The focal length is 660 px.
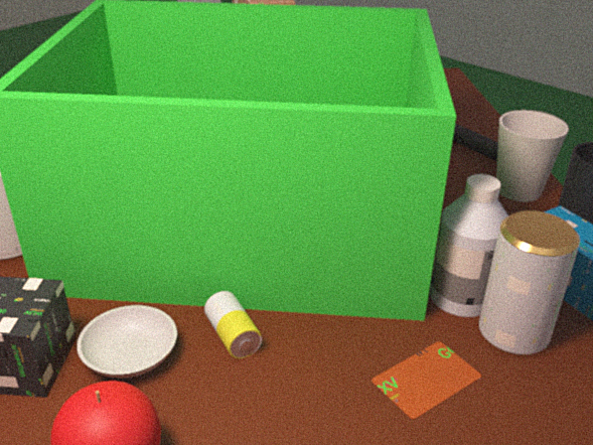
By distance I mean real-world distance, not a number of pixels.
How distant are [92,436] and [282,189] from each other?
254mm

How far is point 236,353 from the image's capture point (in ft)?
1.978

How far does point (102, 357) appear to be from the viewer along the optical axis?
0.603m

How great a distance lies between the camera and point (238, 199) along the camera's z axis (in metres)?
0.595

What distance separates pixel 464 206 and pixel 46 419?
0.412 metres

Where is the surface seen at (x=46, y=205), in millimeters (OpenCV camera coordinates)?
(-234, -16, 617)

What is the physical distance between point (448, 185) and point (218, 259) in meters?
0.374

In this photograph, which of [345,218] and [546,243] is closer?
[546,243]

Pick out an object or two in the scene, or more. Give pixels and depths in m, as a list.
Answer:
- bottle (467,248): 0.618 m
- can (528,281): 0.568 m
- cup (528,153): 0.796 m
- battery (233,324): 0.602 m

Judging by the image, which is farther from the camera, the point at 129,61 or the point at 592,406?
the point at 129,61

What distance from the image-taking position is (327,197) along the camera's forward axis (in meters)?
0.586

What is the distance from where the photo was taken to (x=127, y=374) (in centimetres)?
56.5

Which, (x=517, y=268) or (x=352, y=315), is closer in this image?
(x=517, y=268)

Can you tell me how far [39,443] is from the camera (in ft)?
1.739

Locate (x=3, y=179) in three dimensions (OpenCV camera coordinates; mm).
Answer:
(-270, -39, 605)

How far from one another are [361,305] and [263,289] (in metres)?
0.098

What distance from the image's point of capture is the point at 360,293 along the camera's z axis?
644 millimetres

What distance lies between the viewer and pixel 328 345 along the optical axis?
626mm
